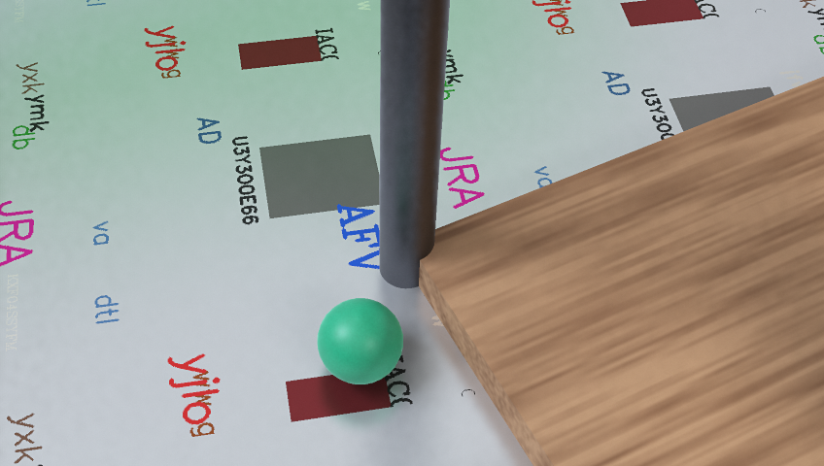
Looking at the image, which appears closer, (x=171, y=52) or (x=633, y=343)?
(x=633, y=343)

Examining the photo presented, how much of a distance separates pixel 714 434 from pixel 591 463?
4.3cm

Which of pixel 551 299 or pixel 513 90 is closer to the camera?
pixel 551 299

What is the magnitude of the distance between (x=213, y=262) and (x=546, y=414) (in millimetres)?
140

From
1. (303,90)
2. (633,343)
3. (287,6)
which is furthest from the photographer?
(287,6)

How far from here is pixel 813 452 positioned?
15.21 inches

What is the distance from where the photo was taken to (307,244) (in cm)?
45.5

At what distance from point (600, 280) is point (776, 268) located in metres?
0.065

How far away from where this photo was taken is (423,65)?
355mm

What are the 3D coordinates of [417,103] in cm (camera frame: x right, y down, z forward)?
(0.2, -4.0, 36.7)

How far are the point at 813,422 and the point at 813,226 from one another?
8.5 cm

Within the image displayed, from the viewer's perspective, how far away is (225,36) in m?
0.526

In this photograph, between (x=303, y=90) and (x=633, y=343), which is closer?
(x=633, y=343)

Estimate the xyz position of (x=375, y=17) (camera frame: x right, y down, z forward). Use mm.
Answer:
(-16, -96, 536)

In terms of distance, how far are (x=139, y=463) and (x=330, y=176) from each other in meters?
0.140

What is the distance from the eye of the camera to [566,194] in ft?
1.484

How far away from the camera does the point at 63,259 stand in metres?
0.447

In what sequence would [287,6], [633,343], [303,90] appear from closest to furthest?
[633,343]
[303,90]
[287,6]

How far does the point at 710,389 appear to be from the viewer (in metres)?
0.400

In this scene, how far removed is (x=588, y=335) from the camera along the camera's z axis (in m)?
0.413

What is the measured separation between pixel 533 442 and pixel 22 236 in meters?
0.209

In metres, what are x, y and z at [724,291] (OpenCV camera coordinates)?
(0.111, 0.021, 0.426)

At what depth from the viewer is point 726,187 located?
17.96 inches
